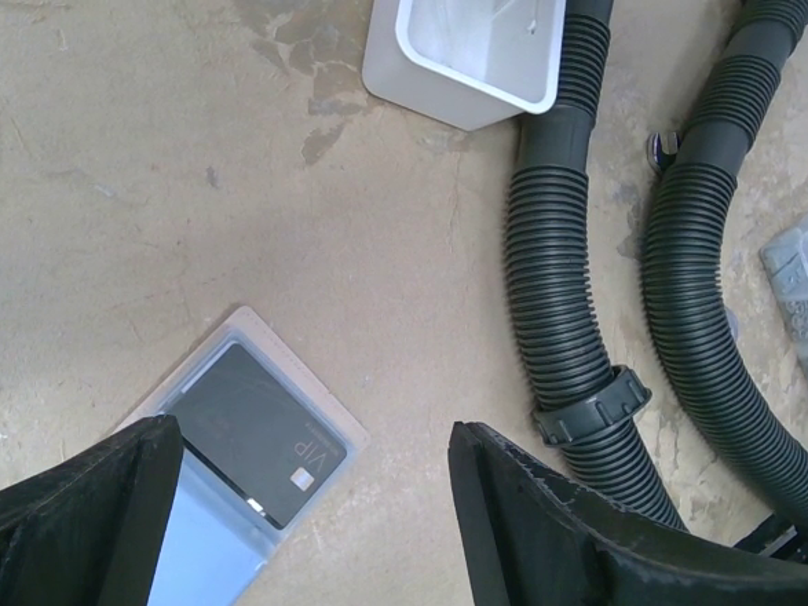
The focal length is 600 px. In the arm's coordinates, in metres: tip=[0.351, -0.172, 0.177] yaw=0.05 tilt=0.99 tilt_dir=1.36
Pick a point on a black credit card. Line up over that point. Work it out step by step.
Black credit card: at (256, 437)
Going straight down, the gripper lands at: (209, 411)
Offset right in the picture ≈ 0.024 m
Offset up in the picture ≈ -0.013 m
Picture right, in the arm's axes = (cos(yaw), sin(yaw)) = (cos(0.05), sin(0.05)) = (0.999, 0.050)
Picture up, in the arm's axes = (-sin(yaw), cos(yaw)) = (-0.050, 0.999)
Move = offset right × picture right + offset up × picture up = 0.024 × (0.999, 0.050) + (-0.013) × (-0.050, 0.999) = (0.025, -0.012) m
Goal = tip + move = (0.351, -0.172) + (0.025, -0.012) = (0.376, -0.184) m
Length of the move = √(0.025² + (-0.012)²) = 0.028 m
Lined up already (within 0.02 m)? 0.028 ≥ 0.02, so no
